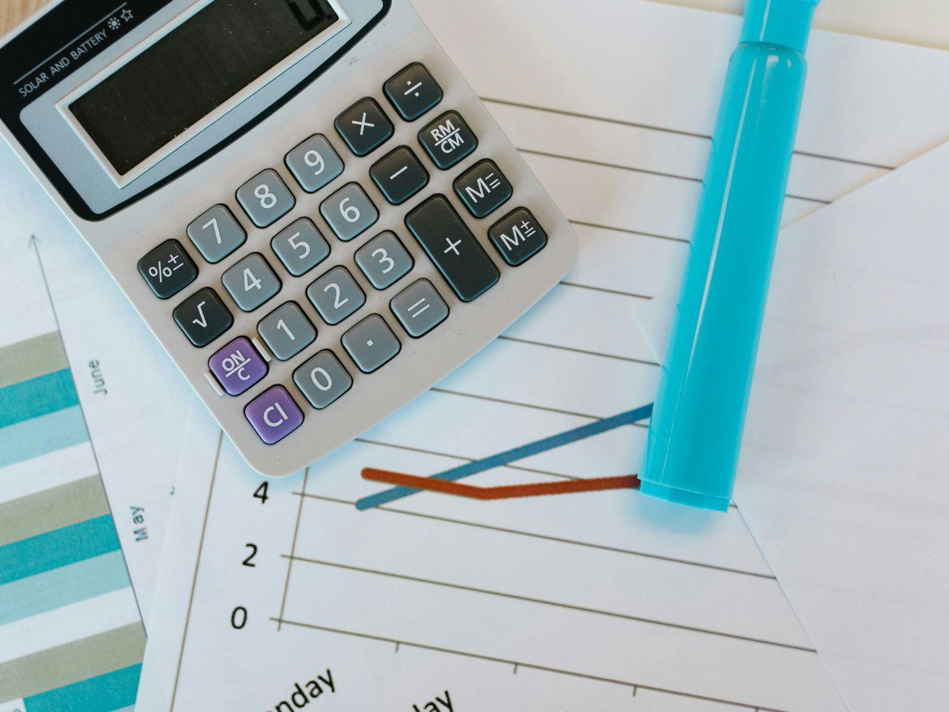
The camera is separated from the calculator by 0.24 m.
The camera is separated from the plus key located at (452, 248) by 0.23 m.
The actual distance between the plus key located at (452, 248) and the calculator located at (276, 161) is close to 0.04 m.
